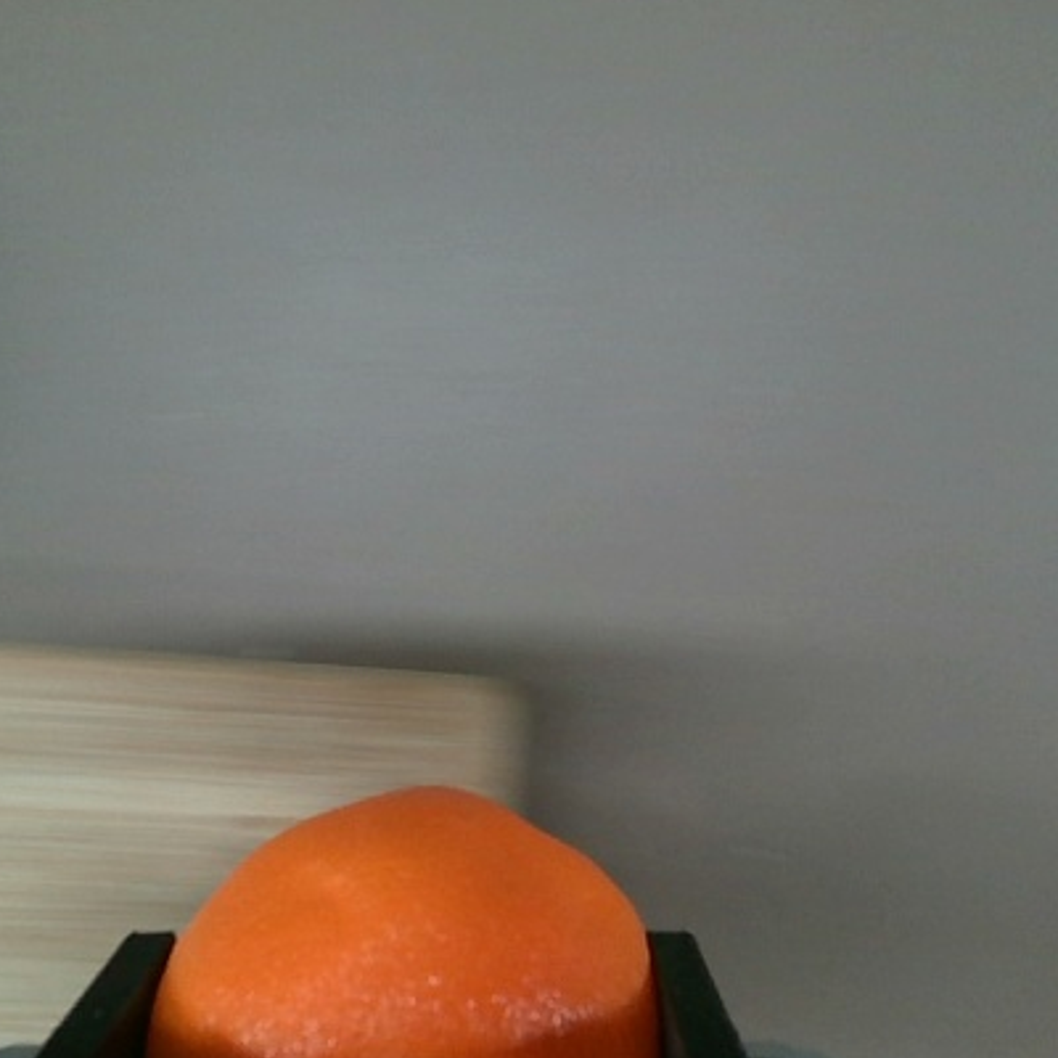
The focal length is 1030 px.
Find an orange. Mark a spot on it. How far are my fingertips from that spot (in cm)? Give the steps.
Where the fingertips would meet: pixel (409, 973), depth ≈ 16.4 cm
Orange: pixel (403, 1011), depth ≈ 12.5 cm
Ahead = object depth - fingertip depth = 12.5 - 16.4 = -3.9 cm
Right of the fingertips ≈ 0.2 cm
Down from the fingertips ≈ -1.0 cm
Distance = √(ahead² + right² + down²) = √((-3.9)² + 0.2² + (-1.0)²) = 4.0 cm
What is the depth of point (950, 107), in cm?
25.3
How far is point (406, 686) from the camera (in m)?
0.24
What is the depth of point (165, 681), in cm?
24.0
